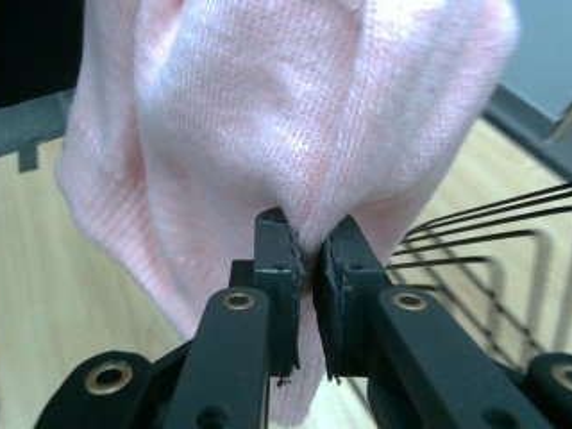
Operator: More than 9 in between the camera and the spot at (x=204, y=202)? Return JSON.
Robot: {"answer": false}
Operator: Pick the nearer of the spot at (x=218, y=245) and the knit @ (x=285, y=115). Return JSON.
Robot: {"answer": "knit @ (x=285, y=115)"}
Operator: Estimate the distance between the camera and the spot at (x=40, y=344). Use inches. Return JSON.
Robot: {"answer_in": 12.4}
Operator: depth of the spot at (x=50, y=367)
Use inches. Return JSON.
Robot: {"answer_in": 12.0}
